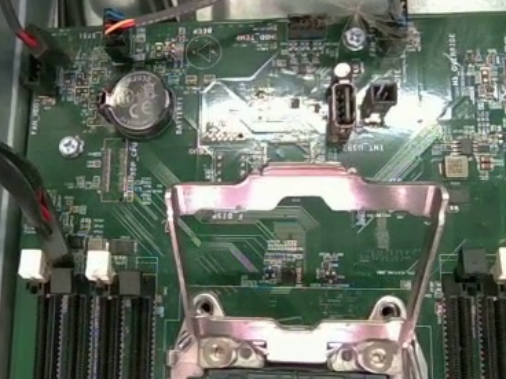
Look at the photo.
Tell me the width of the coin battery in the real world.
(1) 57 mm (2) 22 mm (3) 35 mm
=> (2) 22 mm
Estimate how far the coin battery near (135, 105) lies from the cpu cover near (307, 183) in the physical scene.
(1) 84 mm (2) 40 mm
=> (1) 84 mm
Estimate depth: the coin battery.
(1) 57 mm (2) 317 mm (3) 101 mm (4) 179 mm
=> (4) 179 mm
